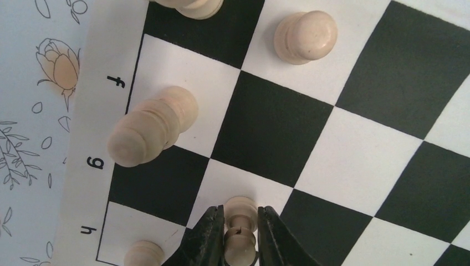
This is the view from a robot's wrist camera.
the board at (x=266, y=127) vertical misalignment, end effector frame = up 1.3 inches
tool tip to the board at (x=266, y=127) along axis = 0.5 inches
